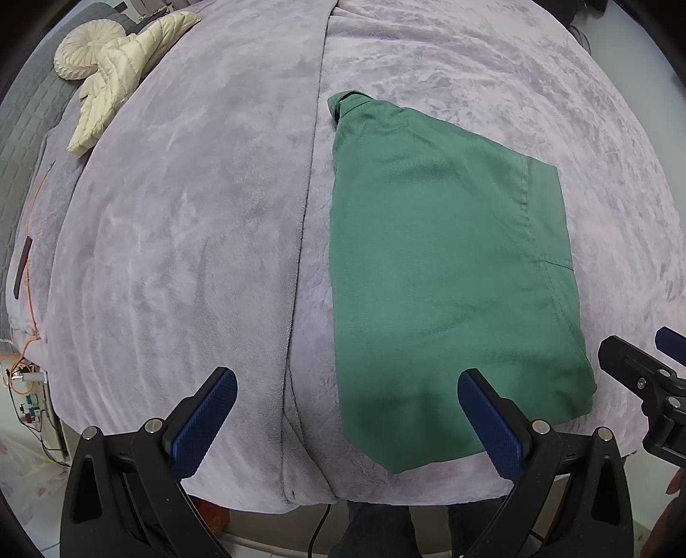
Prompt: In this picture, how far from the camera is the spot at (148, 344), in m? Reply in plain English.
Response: The depth of the spot at (148, 344) is 0.24 m.

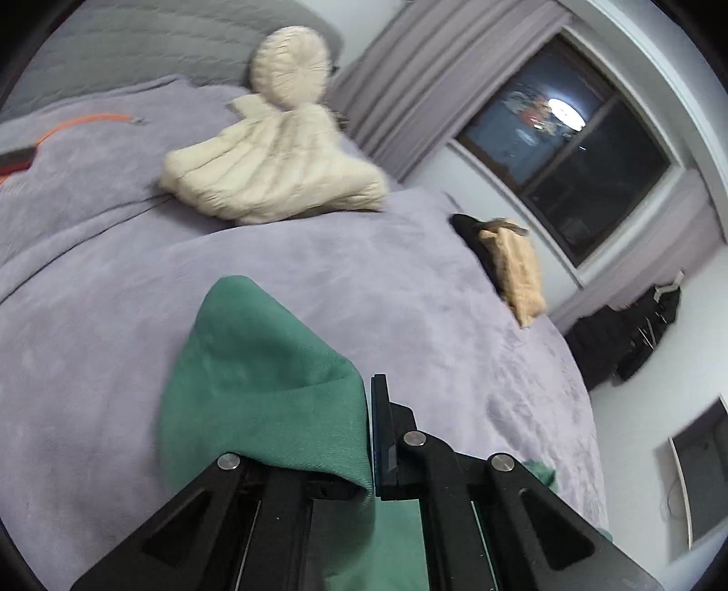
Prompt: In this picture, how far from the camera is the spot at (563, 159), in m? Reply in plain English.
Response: The depth of the spot at (563, 159) is 1.28 m.

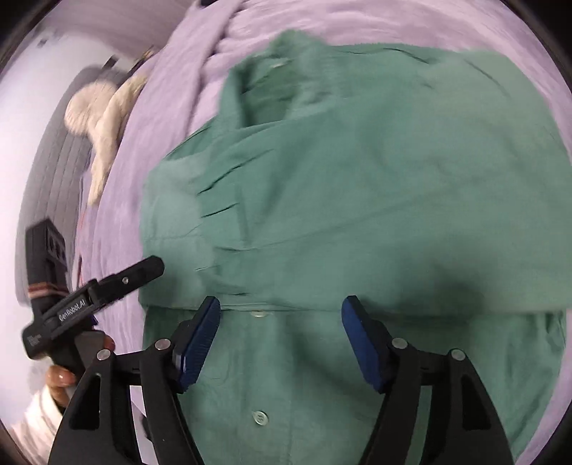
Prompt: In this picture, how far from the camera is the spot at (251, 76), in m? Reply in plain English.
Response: The depth of the spot at (251, 76) is 0.20 m.

